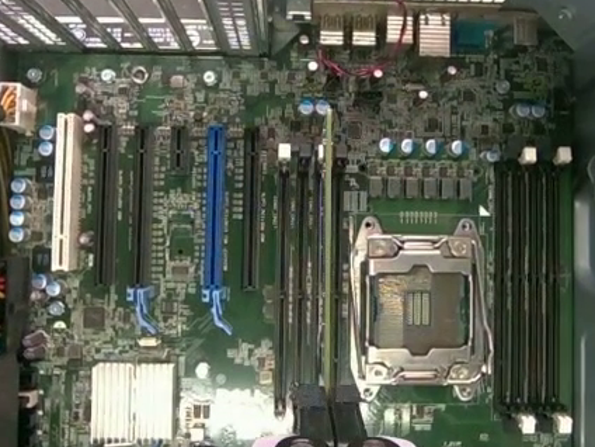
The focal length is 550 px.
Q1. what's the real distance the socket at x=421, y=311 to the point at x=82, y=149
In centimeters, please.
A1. They're about 21.2 cm apart.

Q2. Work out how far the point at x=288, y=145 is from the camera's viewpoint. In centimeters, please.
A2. I'd estimate 29.7 cm.

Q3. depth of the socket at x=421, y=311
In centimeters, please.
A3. Close to 31.4 cm.

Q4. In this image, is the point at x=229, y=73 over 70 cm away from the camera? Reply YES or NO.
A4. NO

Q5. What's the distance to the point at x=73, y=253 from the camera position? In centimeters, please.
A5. The depth is 30.4 cm.

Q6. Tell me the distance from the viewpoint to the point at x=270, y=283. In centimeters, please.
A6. Estimated at 31.4 cm.

